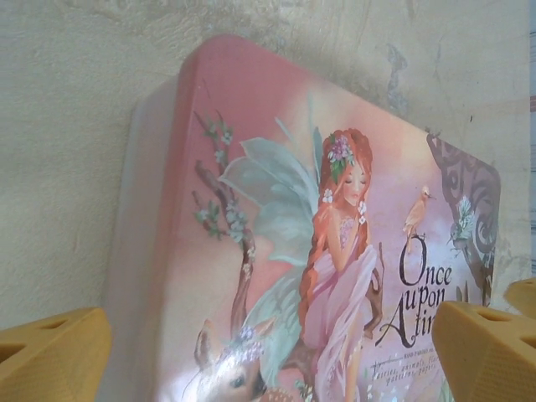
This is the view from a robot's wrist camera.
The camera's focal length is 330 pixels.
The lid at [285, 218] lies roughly 0.04 m from the fingertips.
